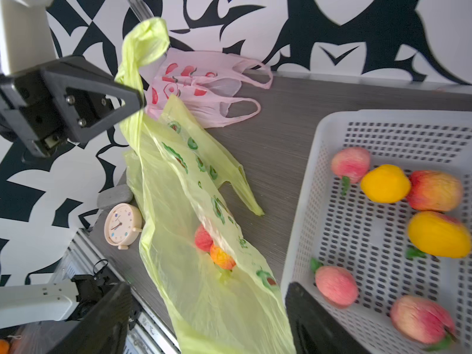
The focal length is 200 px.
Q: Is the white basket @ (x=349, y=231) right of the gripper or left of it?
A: Right.
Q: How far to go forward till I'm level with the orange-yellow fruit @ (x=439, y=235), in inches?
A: Around 6.6 inches.
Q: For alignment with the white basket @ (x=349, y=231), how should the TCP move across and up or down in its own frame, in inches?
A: Right: 10.4 inches, down: 6.9 inches.
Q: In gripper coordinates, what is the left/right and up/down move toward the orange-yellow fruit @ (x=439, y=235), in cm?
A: Right: 33.2 centimeters, down: 11.2 centimeters.
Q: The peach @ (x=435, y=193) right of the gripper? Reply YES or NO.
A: YES.
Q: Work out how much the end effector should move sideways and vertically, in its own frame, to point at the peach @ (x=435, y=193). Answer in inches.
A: Right: 13.5 inches, down: 2.7 inches.
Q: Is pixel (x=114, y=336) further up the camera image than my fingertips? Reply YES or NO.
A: NO.
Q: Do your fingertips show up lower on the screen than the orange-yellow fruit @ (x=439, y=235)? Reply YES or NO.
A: YES.
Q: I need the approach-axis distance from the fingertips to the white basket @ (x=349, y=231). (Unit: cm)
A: Around 24.6 centimeters.
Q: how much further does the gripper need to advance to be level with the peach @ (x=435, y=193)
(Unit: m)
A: Around 0.206 meters.
